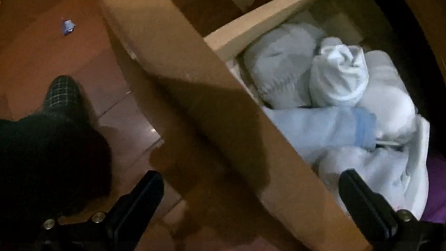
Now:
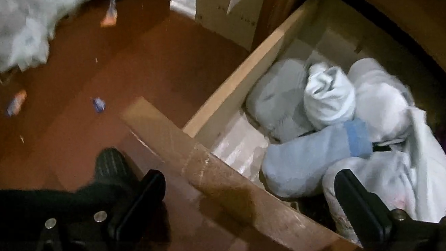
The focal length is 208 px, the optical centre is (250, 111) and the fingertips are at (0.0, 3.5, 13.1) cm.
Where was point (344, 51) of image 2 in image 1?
[349, 40]
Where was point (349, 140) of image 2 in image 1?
[356, 128]
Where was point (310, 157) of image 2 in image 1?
[311, 134]
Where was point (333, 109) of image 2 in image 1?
[347, 89]
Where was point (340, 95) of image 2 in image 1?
[360, 76]
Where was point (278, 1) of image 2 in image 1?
out of view
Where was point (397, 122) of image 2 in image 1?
[403, 125]
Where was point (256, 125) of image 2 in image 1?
[247, 82]
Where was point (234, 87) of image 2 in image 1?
[249, 27]
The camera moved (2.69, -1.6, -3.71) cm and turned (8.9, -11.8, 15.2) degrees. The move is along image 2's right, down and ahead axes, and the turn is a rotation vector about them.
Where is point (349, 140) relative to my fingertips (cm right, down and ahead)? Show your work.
Match in image 1: (356, 128)
Lens distortion: noticeable, but triangulation still works here
Corrected for the turn = (356, 128) rotated by (-8.9, 11.8, -15.2) degrees = (425, 126)
Shift in x = 425 - 349 = 76 px
Pixels from centre = 425 - 250 = 175 px
Depth = (focal length · move right - pixels from centre · move ahead) / shift = (208 · 2.69 - 175 · (-3.71)) / 76 = (559.52 - (-649.25)) / 76 = 1208.77 / 76 = 15.9 cm
Right of the camera ≈ 8.2 cm
Down from the camera ≈ 2.4 cm
From the fingertips = (right, down, depth) - fingertips = (8.2, 2.4, 15.9) - (0.0, 3.5, 13.1) = (8.2, -1.1, 2.8) cm
Would the fingertips close on that exact spot? no
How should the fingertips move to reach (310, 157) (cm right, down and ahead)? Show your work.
Match in image 1: (311, 134)
Lens distortion: small
Corrected for the turn = (311, 134) rotated by (-8.9, 11.8, -15.2) degrees = (372, 146)
Shift in x = 372 - 310 = 62 px
Pixels from centre = 372 - 250 = 122 px
Depth = (focal length · move right - pixels from centre · move ahead) / shift = (208 · 2.69 - 122 · (-3.71)) / 62 = (559.52 - (-452.62)) / 62 = 1012.14 / 62 = 16.3 cm
Right of the camera ≈ 4.9 cm
Down from the camera ≈ 3.8 cm
From the fingertips = (right, down, depth) - fingertips = (4.9, 3.8, 16.3) - (0.0, 3.5, 13.1) = (4.9, 0.3, 3.2) cm
Would the fingertips close on that exact spot? no
